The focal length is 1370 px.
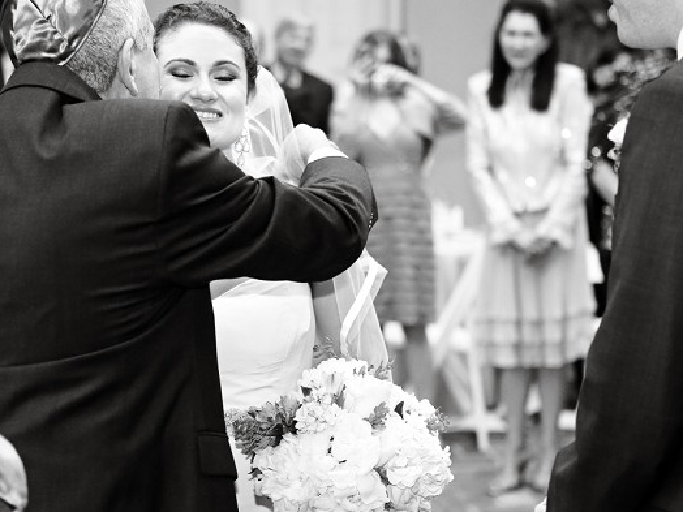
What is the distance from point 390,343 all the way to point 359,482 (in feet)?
18.3

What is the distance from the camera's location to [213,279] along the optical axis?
2.34 meters

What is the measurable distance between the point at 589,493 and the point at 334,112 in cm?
615

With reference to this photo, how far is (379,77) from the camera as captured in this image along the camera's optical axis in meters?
7.85

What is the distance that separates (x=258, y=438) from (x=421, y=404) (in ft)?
1.30

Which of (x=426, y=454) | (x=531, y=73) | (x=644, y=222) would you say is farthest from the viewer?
(x=531, y=73)

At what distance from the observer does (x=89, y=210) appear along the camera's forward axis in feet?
7.34

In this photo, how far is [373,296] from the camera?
350 cm

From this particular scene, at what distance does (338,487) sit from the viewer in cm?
292

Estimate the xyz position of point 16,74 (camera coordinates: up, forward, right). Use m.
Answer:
(0.32, 2.39, -0.58)

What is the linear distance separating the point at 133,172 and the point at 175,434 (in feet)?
1.56

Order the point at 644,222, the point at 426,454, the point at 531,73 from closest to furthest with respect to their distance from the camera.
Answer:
the point at 644,222 → the point at 426,454 → the point at 531,73

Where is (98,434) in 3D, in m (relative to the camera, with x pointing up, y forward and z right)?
(-0.30, 2.29, -0.41)

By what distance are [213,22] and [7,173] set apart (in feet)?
3.80

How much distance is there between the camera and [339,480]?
2.92m

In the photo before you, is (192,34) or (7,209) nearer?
(7,209)

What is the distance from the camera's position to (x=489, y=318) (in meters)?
7.25

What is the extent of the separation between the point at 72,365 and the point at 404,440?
1.00 metres

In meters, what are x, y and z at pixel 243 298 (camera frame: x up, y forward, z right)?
(-0.11, 3.36, -0.24)

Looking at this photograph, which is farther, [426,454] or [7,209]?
[426,454]

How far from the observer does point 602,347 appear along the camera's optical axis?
208 cm

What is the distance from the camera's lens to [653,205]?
80.3 inches
